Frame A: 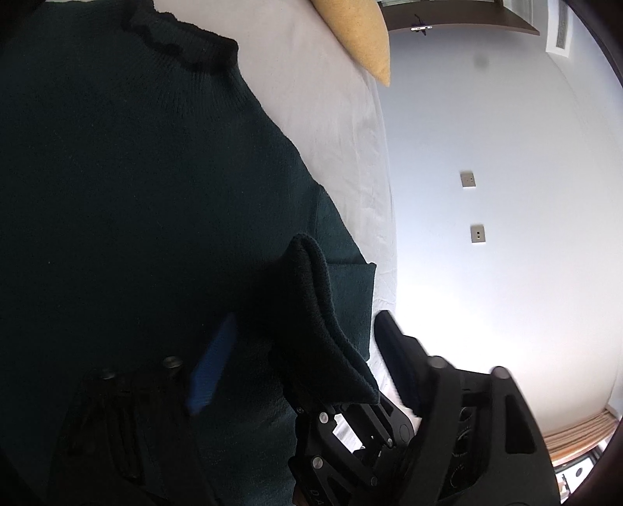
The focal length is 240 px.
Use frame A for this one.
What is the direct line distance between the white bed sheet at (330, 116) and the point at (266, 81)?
Close to 19.3 centimeters.
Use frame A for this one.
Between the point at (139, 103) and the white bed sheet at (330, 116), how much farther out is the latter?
It's 30.1 centimeters deeper.
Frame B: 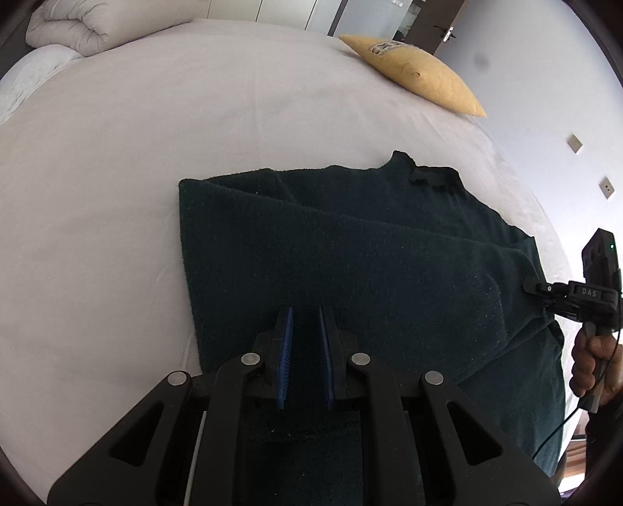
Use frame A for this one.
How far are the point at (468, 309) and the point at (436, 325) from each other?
Straight line: 25.7 centimeters.
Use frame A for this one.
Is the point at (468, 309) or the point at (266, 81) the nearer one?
The point at (266, 81) is the nearer one.
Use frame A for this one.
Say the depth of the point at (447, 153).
I'd say 137.6 centimeters.
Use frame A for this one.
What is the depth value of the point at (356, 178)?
The point at (356, 178) sits about 50.8 centimeters away.
